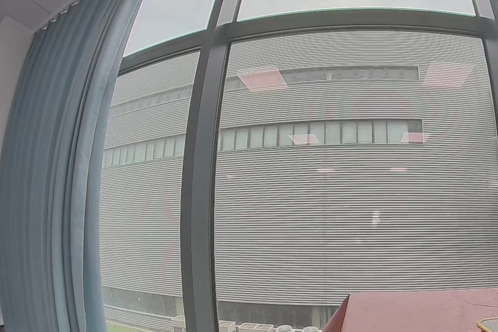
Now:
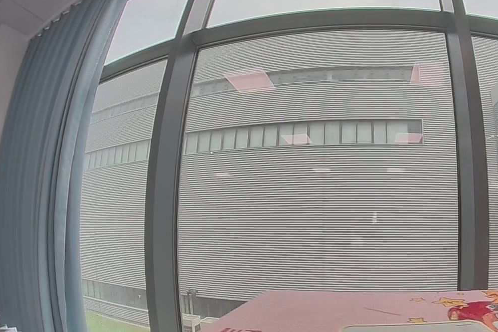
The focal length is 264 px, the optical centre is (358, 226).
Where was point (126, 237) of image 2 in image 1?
[152, 241]
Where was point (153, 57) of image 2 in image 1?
[180, 49]
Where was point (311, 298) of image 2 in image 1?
[405, 298]
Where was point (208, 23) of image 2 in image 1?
[239, 16]
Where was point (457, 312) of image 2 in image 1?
out of view
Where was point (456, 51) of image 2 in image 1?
[497, 56]
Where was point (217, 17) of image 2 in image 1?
[246, 10]
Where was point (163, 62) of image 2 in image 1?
[186, 57]
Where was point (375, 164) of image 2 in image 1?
[426, 164]
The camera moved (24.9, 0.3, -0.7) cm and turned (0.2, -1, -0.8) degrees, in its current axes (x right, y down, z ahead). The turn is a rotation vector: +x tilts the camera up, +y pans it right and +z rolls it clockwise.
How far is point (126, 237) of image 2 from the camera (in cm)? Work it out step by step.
Same point in image 1: (152, 241)
Lens distortion: too large to triangulate
Estimated depth ≈ 116.3 cm
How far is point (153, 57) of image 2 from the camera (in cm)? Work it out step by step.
Same point in image 1: (180, 49)
Lens distortion: too large to triangulate
Estimated depth ≈ 111.3 cm
